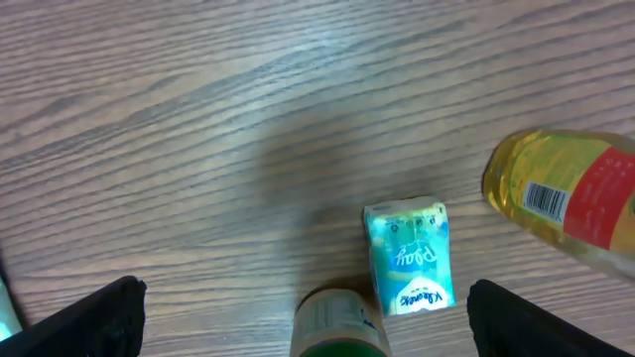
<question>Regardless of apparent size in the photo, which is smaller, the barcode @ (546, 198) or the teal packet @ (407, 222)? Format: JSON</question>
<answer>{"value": "barcode"}</answer>
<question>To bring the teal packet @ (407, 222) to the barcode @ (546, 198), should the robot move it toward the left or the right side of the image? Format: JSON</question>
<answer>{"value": "right"}</answer>
